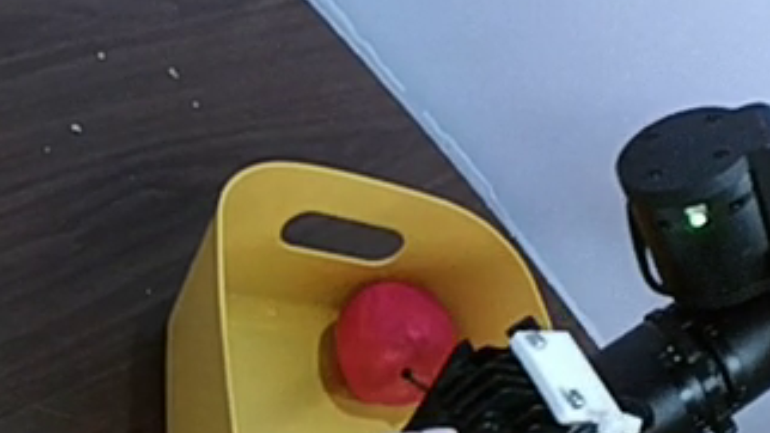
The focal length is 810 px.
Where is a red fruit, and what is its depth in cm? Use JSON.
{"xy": [395, 328], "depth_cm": 47.8}
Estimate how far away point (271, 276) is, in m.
0.486
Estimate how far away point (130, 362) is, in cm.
45.5
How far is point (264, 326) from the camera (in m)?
0.507
